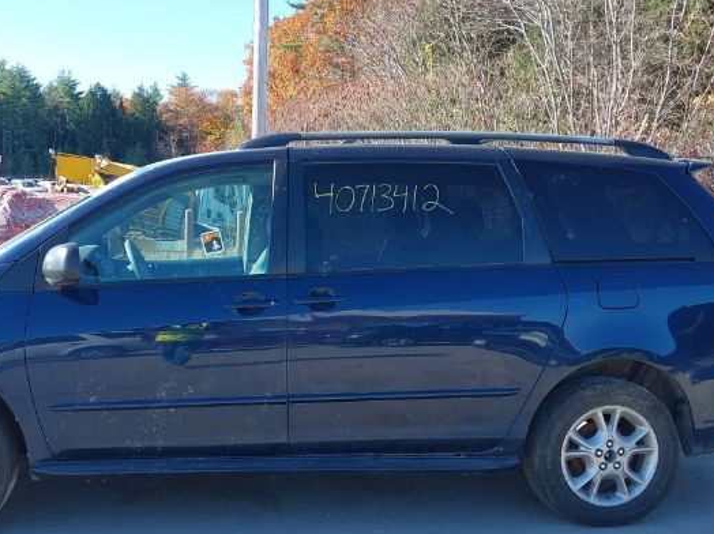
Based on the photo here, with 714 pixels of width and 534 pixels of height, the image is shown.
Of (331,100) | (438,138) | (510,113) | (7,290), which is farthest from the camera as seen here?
(331,100)

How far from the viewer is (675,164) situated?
513 centimetres

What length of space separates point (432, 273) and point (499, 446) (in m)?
0.94

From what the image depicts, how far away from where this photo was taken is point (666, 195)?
16.5 ft

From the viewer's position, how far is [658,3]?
62.3 feet

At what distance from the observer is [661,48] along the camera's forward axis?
18.5 m

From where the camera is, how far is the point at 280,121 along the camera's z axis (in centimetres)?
2935

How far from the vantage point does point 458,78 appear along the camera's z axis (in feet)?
66.3

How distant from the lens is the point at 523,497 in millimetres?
5119

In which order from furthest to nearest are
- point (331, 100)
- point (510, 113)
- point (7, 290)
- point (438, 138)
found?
1. point (331, 100)
2. point (510, 113)
3. point (438, 138)
4. point (7, 290)

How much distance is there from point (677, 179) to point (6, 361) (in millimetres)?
3565

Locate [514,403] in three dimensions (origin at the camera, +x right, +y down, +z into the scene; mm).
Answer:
(775, 679, 4598)

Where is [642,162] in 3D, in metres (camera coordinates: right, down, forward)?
(1.50, -0.55, 5.06)

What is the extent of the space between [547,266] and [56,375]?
2.46m

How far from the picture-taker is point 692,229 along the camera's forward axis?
16.4 feet

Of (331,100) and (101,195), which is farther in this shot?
(331,100)

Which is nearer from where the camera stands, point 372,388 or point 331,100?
point 372,388

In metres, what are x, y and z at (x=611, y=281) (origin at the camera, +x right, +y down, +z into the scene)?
(1.27, 0.08, 4.75)

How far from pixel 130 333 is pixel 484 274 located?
1760 millimetres

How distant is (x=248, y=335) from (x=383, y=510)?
1260mm

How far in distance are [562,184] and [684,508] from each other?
6.15 feet

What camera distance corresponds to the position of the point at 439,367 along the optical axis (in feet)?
14.8
